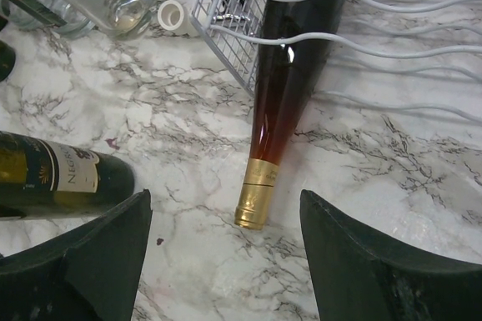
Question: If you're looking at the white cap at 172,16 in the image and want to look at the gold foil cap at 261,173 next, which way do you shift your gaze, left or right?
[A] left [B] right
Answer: [B]

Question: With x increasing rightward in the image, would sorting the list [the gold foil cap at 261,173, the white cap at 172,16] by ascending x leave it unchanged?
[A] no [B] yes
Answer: [A]

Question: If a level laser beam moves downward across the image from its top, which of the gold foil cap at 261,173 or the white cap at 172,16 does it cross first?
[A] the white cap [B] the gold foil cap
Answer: [A]

